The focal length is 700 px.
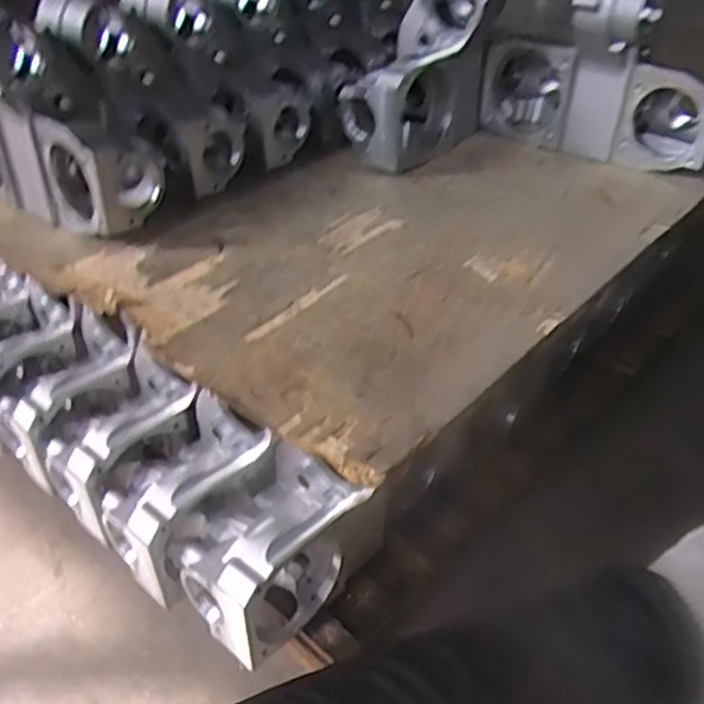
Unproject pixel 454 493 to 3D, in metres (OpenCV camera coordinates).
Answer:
(0.171, 0.237, 1.149)

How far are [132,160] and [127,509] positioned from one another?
529mm

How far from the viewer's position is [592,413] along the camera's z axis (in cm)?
141.8

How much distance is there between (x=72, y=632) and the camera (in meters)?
1.059

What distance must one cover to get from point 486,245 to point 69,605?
90.9cm

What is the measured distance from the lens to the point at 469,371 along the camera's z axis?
87.6 cm

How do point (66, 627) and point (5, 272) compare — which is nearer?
point (66, 627)

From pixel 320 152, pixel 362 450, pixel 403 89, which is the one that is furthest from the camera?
pixel 320 152

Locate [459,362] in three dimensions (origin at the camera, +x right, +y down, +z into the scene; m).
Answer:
(0.136, 0.014, 0.888)

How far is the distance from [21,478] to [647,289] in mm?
1356

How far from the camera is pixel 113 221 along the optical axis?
110.5 centimetres

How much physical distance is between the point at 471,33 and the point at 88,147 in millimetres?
703

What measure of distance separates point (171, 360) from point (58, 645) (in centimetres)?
51.4

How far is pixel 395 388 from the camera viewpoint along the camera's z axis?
0.857 meters

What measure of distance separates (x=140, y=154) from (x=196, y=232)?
0.160 meters

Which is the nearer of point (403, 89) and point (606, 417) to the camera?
point (403, 89)

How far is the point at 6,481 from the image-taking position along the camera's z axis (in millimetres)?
1312

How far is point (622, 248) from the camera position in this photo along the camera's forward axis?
1.100 m

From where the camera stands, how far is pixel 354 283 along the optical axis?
104.6 centimetres

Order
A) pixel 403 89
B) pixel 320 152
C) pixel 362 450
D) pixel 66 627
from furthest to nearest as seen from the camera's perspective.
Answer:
pixel 320 152 > pixel 403 89 > pixel 66 627 > pixel 362 450

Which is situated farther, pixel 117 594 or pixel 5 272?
pixel 5 272

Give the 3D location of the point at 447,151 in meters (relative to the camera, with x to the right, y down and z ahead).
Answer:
(0.189, -0.394, 1.421)

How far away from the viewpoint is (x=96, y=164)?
1074 millimetres
